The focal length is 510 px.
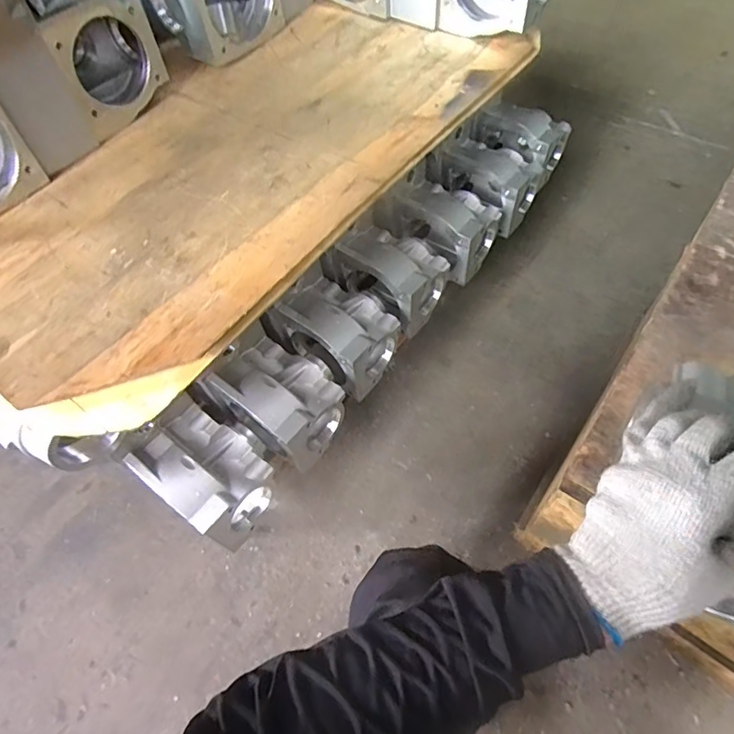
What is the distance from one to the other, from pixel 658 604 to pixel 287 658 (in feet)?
0.72

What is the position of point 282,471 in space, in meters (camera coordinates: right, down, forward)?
(-0.169, 0.210, 1.033)

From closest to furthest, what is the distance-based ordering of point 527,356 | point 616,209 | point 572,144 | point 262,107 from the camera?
point 262,107 < point 527,356 < point 616,209 < point 572,144

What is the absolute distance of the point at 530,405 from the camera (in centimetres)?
107.3

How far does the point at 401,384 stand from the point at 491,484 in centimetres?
29.0

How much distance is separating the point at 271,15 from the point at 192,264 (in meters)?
0.57

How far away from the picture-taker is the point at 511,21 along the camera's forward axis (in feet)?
2.81

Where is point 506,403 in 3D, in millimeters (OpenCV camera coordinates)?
(296, 77, 1083)

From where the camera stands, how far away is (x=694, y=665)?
0.83m

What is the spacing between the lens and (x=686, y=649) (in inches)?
32.41

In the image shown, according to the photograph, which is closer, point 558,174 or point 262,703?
point 262,703

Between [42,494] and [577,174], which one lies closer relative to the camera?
[42,494]

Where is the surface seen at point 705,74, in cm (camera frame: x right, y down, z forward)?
(106.5, -92.0, 161.2)

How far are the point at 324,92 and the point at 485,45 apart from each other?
0.975 ft

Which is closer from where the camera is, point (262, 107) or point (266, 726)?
point (266, 726)

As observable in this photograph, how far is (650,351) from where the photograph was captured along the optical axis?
0.56 metres

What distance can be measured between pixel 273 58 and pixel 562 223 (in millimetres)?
802

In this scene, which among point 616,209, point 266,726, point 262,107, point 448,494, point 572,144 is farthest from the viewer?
point 572,144

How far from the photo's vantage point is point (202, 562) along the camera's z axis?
954 mm

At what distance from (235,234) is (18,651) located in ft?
2.75

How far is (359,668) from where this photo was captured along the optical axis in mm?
300

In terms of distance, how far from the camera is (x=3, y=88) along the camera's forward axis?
25.75 inches

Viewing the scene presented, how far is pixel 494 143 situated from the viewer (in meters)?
1.21
